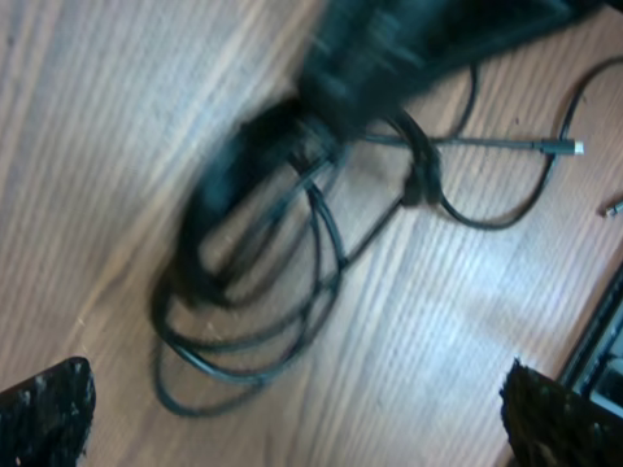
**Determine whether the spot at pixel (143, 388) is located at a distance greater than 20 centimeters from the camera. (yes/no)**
Yes.

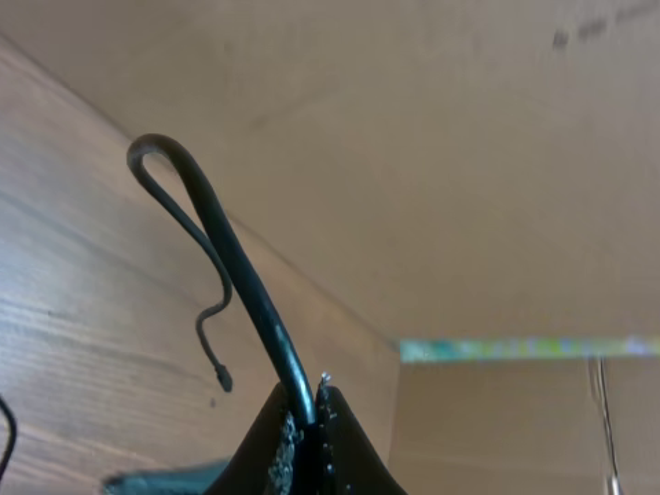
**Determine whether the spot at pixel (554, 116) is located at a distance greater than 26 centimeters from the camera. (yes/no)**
Yes.

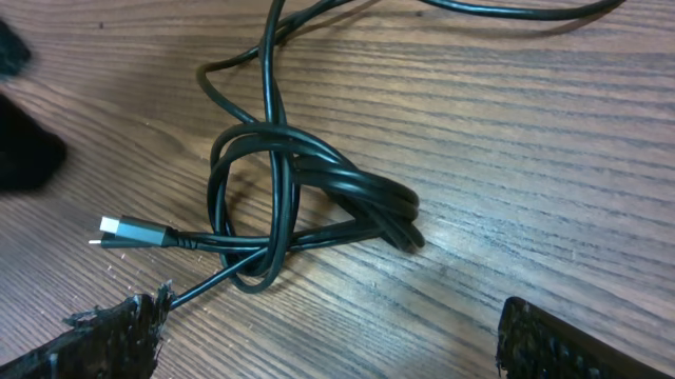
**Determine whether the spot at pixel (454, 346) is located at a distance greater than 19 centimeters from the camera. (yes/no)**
No.

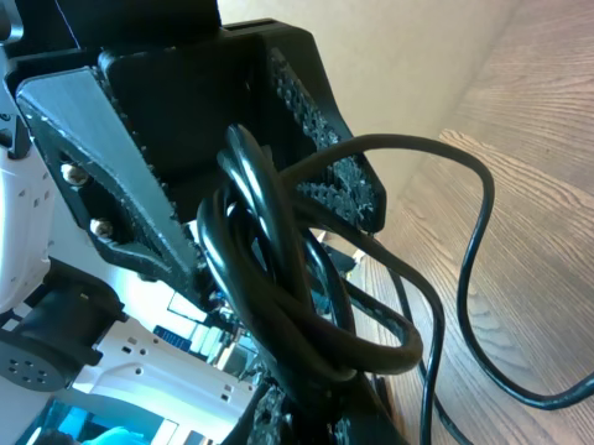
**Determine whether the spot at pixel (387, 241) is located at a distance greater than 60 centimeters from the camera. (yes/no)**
Yes.

